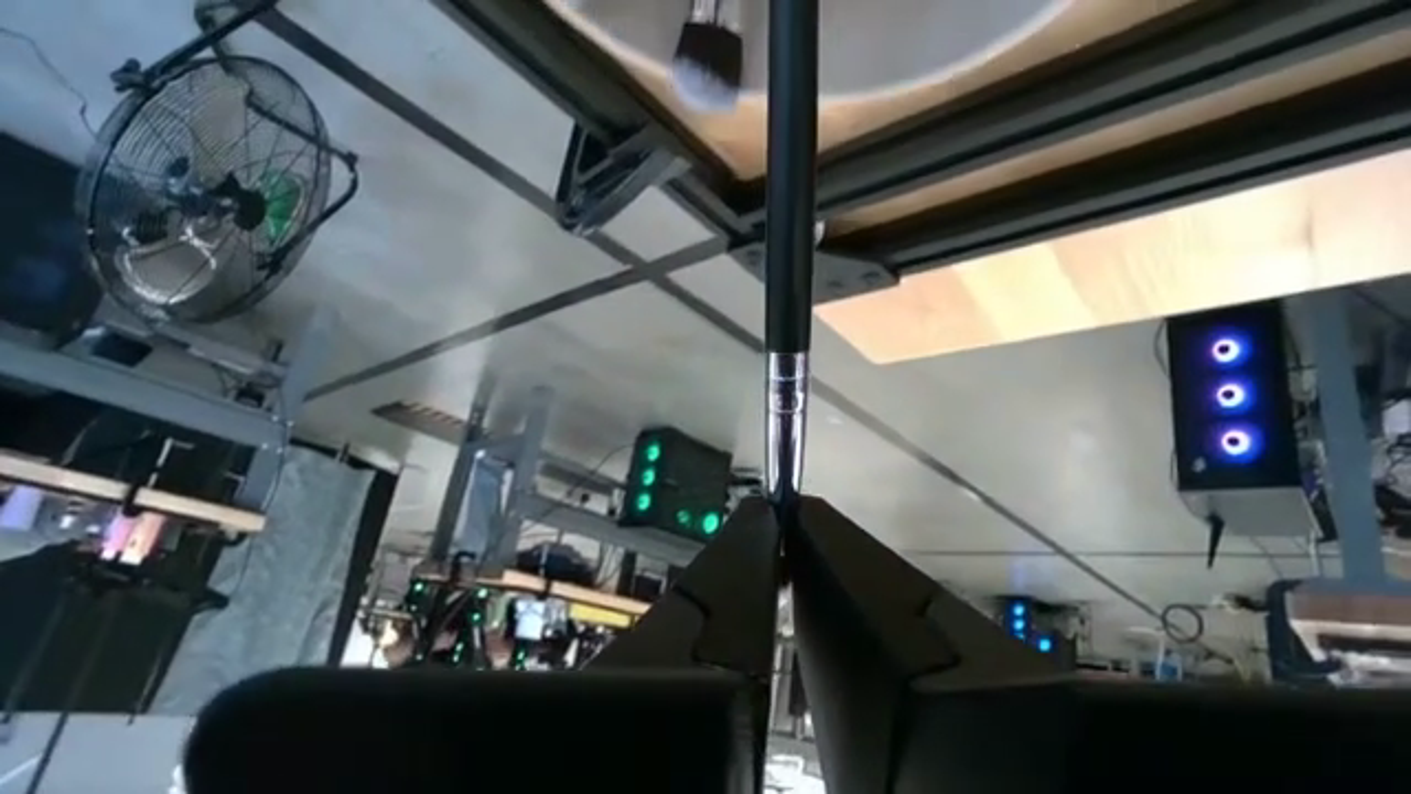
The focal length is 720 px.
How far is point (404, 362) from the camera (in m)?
3.060
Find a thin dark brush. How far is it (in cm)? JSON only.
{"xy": [788, 245], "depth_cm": 9.8}
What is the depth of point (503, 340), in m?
2.694
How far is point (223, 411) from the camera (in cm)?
234.3
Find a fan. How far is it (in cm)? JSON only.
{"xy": [210, 164], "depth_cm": 138.9}
